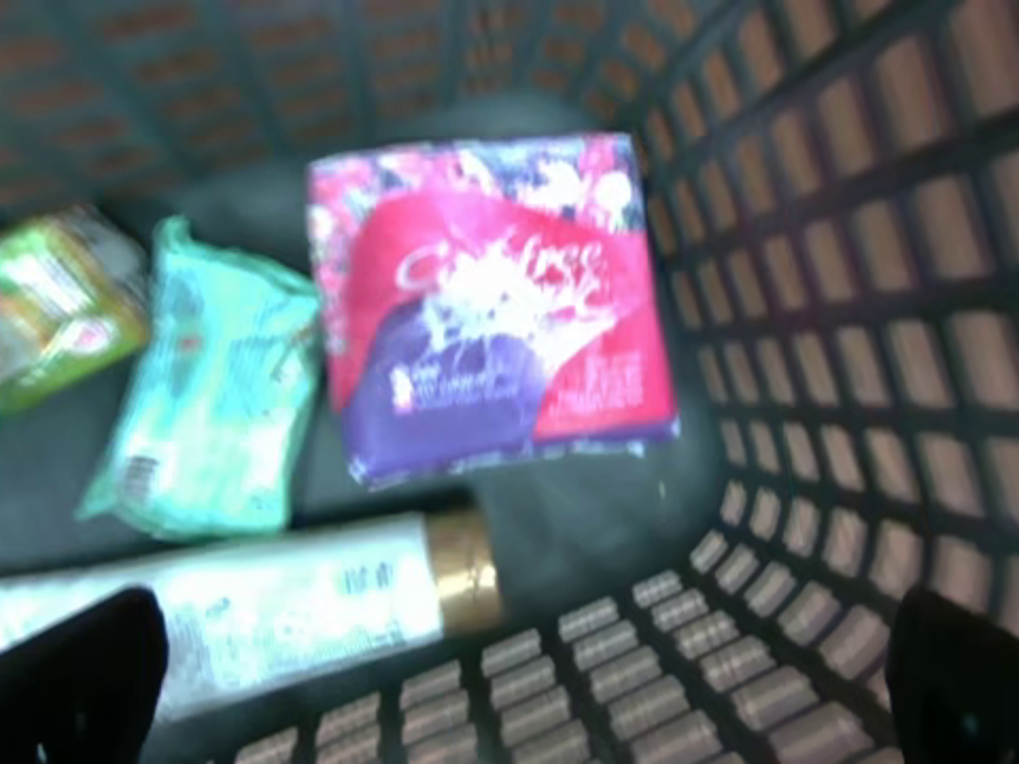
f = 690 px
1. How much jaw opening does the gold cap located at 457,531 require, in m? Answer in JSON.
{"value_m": 0.023}
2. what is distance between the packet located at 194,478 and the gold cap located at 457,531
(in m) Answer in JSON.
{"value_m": 0.108}
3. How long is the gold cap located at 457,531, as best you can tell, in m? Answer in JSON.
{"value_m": 0.047}
